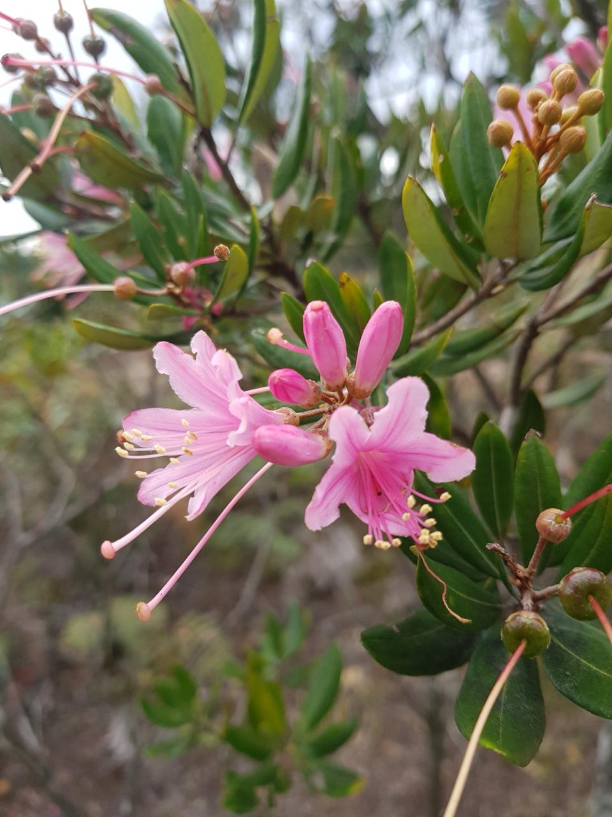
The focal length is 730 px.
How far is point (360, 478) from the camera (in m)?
0.115
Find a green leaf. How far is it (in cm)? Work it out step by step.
Pixel: (475, 150)
Endpoints: (472, 73), (478, 224)
Span in pixels = √((478 − 472)² + (224 − 73)²) = 151 px
Real span ≈ 2.5 cm
Depth = focal length × real span ÷ span in pixels = 730 × 2.5 ÷ 151 = 12.1 cm
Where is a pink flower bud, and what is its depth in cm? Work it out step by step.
Pixel: (377, 348)
Endpoints: (357, 399), (396, 300)
Span in pixels = √((396 − 357)² + (399 − 300)²) = 106 px
Real span ≈ 1.5 cm
Depth = focal length × real span ÷ span in pixels = 730 × 1.5 ÷ 106 = 10.3 cm
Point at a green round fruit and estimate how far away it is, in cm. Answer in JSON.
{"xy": [525, 632], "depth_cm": 9.9}
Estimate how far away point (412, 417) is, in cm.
10.1
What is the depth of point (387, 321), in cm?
10.5
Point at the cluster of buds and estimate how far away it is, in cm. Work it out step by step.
Pixel: (547, 119)
Endpoints: (495, 146), (602, 90)
Span in pixels = √((602 − 495)² + (146 − 90)²) = 121 px
Real span ≈ 1.9 cm
Depth = focal length × real span ÷ span in pixels = 730 × 1.9 ÷ 121 = 11.5 cm
